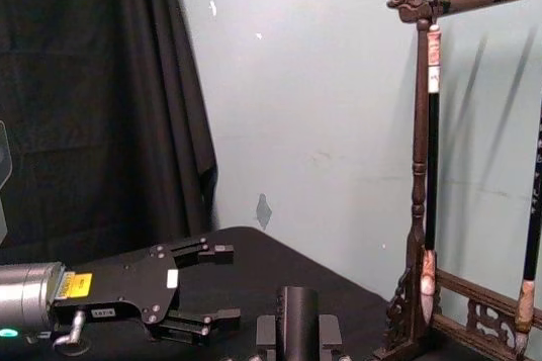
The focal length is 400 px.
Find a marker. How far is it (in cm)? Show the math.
Location: (296, 336)
Edge pixels: (276, 347), (319, 347)
Size in pixels = 319 - 276 = 43 px
Physical size ~ 1.5 cm
Distance = focal length * physical size / size in pixels = 400 * 1.5 / 43 = 14.0 cm
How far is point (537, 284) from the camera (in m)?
0.347
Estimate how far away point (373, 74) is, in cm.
47.4
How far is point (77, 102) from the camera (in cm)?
80.3
